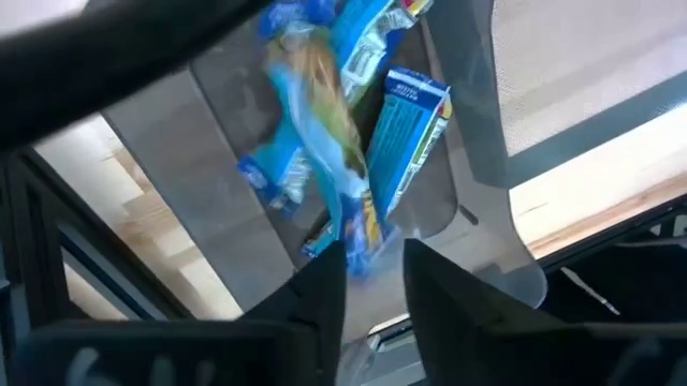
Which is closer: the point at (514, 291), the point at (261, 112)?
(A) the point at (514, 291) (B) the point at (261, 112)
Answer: B
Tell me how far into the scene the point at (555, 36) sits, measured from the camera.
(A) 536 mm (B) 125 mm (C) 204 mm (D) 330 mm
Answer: C
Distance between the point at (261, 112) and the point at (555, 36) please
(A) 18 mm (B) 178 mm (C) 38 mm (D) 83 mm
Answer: B
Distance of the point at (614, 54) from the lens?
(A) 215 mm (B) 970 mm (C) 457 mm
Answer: A
